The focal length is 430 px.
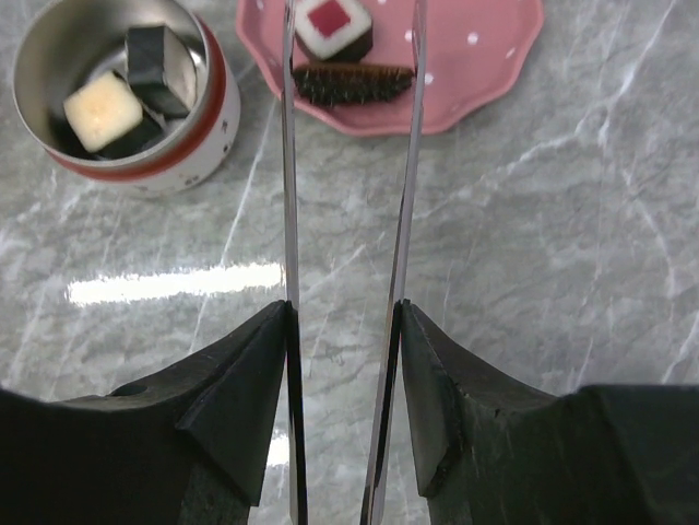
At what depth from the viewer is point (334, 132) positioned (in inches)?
11.14

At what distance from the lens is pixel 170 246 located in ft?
0.903

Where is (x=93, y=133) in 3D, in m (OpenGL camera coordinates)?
(-0.157, 0.075, -0.253)

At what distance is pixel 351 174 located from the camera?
279 millimetres

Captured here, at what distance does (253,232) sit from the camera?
0.903 ft

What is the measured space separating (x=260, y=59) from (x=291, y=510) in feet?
0.886

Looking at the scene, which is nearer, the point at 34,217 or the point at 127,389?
the point at 127,389

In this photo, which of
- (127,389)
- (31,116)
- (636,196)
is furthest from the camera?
(636,196)

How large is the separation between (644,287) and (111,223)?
1.122 ft

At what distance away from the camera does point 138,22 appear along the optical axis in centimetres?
26.3

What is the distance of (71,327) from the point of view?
0.886 ft

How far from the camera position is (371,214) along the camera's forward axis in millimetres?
275

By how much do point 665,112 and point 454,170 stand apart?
0.146 m

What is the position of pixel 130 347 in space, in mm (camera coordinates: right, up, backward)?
(-143, -54, -267)

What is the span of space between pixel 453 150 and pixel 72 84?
0.245 metres

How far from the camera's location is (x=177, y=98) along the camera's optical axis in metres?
0.255

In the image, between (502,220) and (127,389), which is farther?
(502,220)
